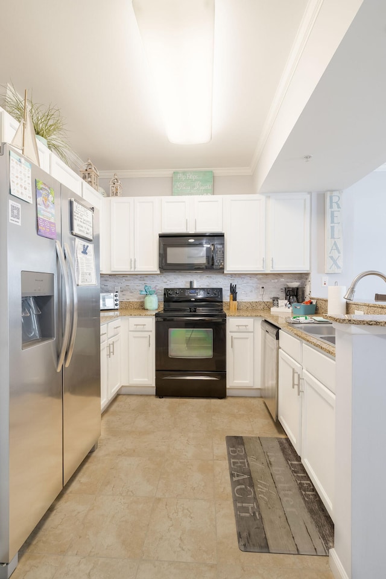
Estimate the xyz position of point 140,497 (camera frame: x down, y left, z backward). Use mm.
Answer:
(1193, 302, -1648)

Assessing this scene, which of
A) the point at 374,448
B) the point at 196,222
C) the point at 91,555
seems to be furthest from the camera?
the point at 196,222

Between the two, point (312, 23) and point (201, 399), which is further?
point (201, 399)

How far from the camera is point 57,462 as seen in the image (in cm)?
154

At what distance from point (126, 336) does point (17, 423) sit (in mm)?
1973

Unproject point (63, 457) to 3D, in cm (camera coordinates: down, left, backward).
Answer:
(94, 72, -161)

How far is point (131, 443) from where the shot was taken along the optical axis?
2.22 m

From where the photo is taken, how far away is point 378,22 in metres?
1.15

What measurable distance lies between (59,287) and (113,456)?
1.30 metres

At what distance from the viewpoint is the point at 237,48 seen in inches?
71.8

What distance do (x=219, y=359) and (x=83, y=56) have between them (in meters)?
2.77

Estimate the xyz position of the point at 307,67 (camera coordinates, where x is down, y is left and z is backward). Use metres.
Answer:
(-1.28, -0.66, -1.65)

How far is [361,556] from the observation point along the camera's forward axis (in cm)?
109

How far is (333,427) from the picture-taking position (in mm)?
1365

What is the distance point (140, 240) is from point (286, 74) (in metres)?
2.15

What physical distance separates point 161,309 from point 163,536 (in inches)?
98.5

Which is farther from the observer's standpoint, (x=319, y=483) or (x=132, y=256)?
(x=132, y=256)

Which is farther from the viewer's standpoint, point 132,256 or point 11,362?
point 132,256

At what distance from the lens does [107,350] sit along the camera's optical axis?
277cm

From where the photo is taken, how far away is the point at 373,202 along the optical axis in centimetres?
345

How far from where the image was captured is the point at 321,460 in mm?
1510

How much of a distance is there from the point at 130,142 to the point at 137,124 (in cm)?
37

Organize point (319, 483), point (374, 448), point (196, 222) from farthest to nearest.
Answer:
1. point (196, 222)
2. point (319, 483)
3. point (374, 448)
